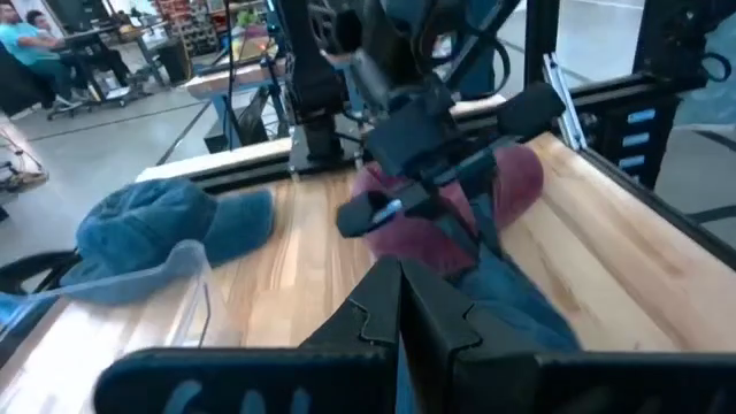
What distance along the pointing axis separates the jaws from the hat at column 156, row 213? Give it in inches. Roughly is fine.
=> The approach depth from the fingertips to the hat at column 156, row 213 is about 13 inches.
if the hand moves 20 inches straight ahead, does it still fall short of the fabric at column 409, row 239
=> No.
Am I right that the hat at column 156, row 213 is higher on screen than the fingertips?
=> Yes.
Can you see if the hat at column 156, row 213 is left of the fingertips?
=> Yes.
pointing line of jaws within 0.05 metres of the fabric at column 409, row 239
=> No.
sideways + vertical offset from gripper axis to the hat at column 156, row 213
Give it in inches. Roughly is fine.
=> Aligning the claw with the hat at column 156, row 213 in the gripper's frame takes 11 inches to the left and 4 inches down.
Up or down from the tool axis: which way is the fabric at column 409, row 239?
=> In the gripper's own frame, pointing straight at the fabric at column 409, row 239 requires the gripper to move down.
